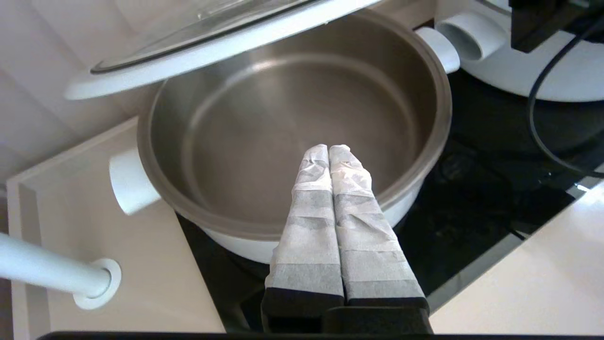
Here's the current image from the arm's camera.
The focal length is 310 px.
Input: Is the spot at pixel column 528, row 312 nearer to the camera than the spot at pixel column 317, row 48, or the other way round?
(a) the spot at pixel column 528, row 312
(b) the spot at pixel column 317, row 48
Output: a
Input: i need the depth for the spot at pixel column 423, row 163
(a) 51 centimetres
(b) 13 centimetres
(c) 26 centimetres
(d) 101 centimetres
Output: c
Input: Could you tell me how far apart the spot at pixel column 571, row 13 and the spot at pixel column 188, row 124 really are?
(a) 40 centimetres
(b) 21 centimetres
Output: a
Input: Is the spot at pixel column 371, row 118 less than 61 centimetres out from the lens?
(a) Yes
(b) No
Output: a
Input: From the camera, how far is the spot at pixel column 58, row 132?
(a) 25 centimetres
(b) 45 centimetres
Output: b
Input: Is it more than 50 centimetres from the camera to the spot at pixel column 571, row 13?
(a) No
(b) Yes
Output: a
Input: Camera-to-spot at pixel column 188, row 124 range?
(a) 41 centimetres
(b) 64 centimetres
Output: a
